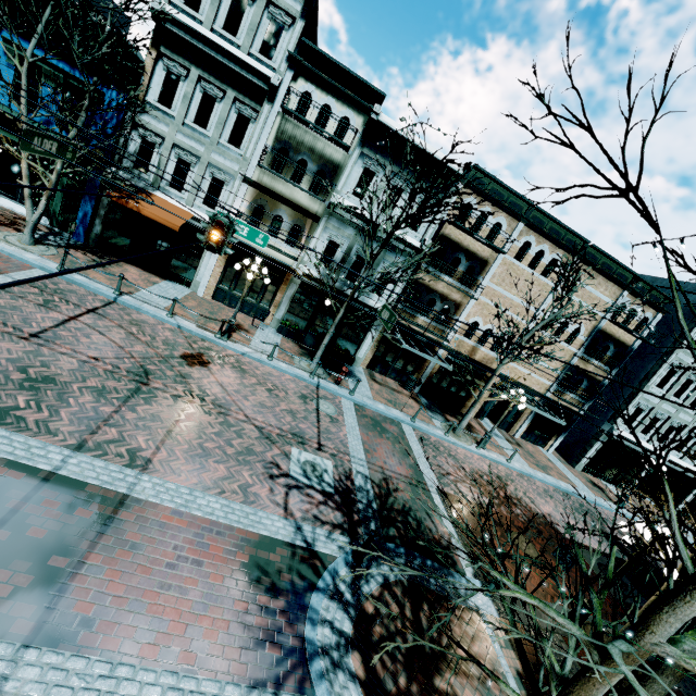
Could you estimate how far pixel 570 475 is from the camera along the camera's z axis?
21.5m

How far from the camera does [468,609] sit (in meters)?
8.11

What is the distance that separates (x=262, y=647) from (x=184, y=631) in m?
1.25

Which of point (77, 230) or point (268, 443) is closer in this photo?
point (268, 443)

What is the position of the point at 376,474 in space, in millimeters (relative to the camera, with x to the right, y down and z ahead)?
(945, 4155, 11414)

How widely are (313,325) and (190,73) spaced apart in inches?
488

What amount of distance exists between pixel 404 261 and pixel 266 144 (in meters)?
8.50

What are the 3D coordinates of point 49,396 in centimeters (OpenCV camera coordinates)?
(-671, 109, 782)

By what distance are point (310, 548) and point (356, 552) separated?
108cm

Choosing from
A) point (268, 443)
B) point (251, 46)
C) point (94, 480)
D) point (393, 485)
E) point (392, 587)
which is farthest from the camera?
point (251, 46)

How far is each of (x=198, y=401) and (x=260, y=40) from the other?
15283 mm

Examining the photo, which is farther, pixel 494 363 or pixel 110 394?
pixel 494 363

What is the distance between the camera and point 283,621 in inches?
237

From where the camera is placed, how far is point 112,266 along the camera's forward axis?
15633mm

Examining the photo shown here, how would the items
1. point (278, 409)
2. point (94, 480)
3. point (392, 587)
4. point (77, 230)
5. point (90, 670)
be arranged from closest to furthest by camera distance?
point (90, 670)
point (94, 480)
point (392, 587)
point (278, 409)
point (77, 230)

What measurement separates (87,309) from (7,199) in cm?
1026

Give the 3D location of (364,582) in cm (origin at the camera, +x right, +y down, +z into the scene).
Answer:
(36, 503, 748)

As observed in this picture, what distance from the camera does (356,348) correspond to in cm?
1988

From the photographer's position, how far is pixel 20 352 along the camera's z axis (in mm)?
8539

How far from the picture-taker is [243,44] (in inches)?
575

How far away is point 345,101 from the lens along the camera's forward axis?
1585 cm

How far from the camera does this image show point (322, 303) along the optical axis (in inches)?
736

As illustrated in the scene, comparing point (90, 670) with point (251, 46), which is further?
point (251, 46)
